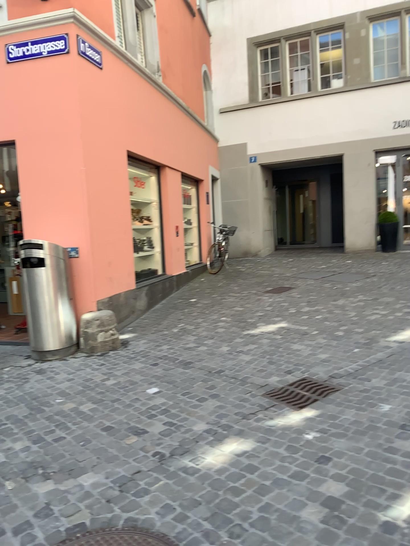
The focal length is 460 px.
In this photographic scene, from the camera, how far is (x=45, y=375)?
169 inches

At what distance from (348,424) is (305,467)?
586 millimetres

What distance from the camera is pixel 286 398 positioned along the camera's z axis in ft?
11.0

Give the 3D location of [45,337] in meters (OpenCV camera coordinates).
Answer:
(-1.72, 0.70, 4.88)

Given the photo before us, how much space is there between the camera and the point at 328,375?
12.2ft

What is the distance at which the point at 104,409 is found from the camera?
3.39 meters

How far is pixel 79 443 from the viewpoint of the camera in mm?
2873

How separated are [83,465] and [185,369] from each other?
167 cm

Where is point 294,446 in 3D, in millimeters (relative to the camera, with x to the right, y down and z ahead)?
(514, 1011, 2639)

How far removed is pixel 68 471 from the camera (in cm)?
255

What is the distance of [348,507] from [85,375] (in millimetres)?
2781

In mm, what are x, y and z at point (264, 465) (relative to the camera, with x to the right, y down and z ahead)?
(317, 1043, 2453)

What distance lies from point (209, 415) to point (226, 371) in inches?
36.0

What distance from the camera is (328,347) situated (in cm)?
440

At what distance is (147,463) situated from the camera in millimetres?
2572

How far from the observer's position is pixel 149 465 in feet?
8.36
